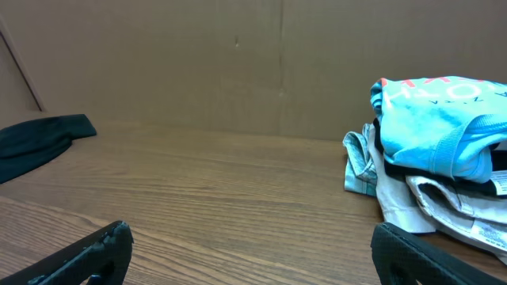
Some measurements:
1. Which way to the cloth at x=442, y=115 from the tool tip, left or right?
right
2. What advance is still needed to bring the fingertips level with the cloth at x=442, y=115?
0.220 meters
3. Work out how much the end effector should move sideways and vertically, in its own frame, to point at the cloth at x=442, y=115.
0.227 meters to the right and 0.027 meters down
